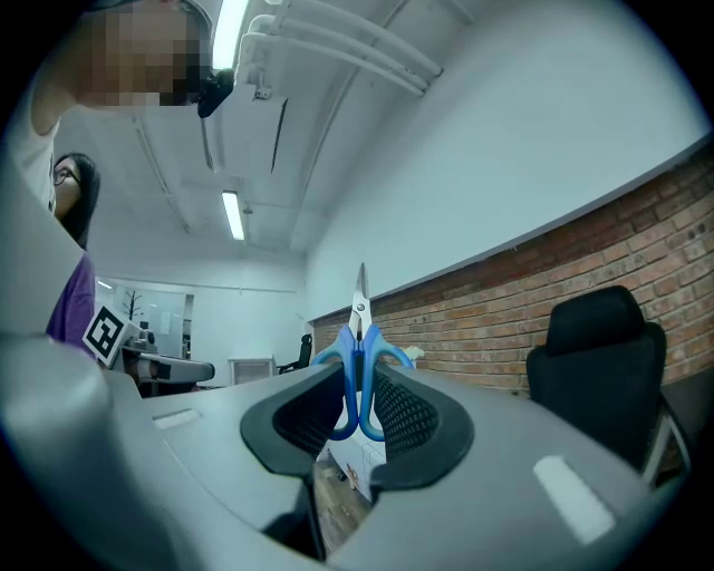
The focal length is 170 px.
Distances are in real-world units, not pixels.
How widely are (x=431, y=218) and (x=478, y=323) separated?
611 mm

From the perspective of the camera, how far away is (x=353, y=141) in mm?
1569

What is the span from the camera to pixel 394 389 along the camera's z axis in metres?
0.080

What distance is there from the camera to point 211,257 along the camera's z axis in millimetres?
2939

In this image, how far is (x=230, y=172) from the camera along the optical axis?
1351 millimetres

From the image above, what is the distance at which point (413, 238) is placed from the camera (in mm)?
979

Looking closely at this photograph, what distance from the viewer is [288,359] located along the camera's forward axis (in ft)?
10.337

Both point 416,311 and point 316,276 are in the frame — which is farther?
point 316,276

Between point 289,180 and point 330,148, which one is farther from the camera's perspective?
point 289,180

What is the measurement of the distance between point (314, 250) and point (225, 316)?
2.250 m

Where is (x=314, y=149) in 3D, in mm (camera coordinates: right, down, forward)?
(-551, -1638, 1725)

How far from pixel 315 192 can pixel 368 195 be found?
1.168m

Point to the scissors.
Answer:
(358,355)

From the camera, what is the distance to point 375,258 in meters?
1.334

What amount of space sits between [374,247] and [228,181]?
2427 millimetres

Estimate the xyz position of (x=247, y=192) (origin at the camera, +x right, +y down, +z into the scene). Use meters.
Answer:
(-1.733, -1.403, 2.149)

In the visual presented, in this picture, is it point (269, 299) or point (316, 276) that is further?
point (269, 299)

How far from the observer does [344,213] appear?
2.002m
